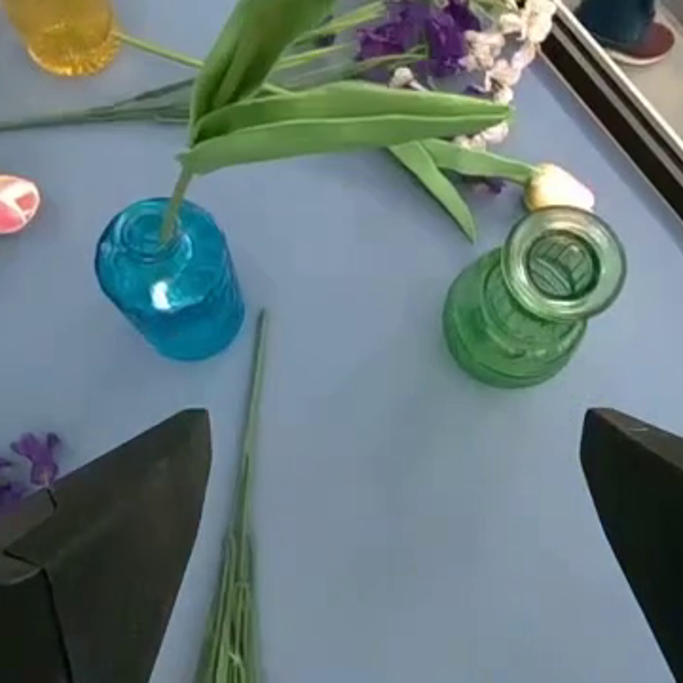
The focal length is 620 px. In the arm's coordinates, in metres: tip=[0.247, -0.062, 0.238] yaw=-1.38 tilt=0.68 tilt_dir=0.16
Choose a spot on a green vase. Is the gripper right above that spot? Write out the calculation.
Green vase: pixel (535, 296)
Spot straight below the gripper: (364, 509)
Offset right in the image ≈ 0.065 m
Offset up in the image ≈ 0.076 m
Image right, in the arm's axes = (cos(yaw), sin(yaw)) = (cos(-1.38), sin(-1.38)) = (0.190, -0.982)
Image up, in the arm's axes = (-sin(yaw), cos(yaw)) = (0.982, 0.190)
Move = offset right × image right + offset up × image up = 0.065 × (0.190, -0.982) + 0.076 × (0.982, 0.190) = (0.087, -0.049) m
Goal = tip + move = (0.247, -0.062) + (0.087, -0.049) = (0.334, -0.111) m
Distance to move = √(0.087² + (-0.049)²) = 0.100 m
Lined up (within 0.02 m)? 0.100 ≥ 0.02, so no
